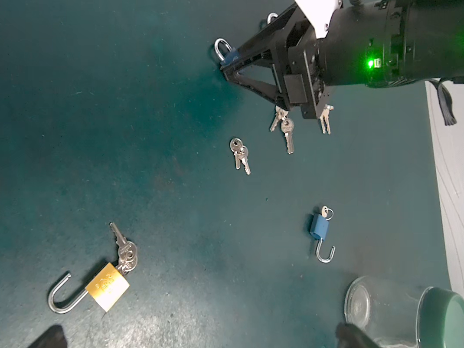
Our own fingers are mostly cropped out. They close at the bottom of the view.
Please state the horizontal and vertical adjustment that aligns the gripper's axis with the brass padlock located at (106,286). 0.068 m left, 0.080 m down
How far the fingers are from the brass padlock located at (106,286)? 0.146 m
